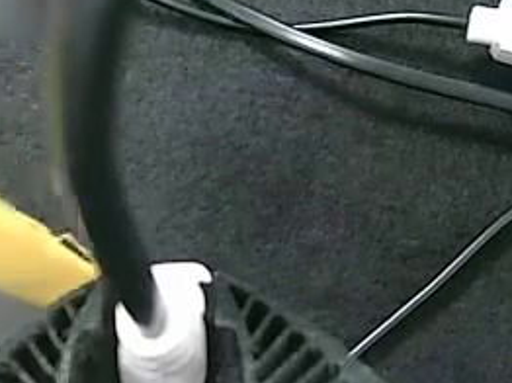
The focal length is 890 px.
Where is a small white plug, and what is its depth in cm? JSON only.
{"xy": [163, 366], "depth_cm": 12.8}
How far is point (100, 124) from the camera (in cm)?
9.4
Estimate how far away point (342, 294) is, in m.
0.230
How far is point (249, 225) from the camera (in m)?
0.238
